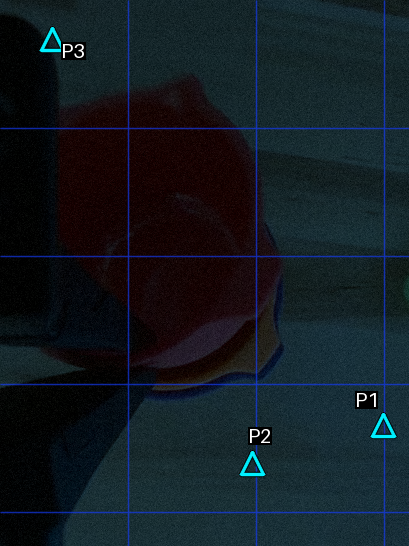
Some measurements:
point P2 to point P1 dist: 7.3 centimeters
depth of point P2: 18.6 centimeters
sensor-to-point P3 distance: 21.2 centimeters
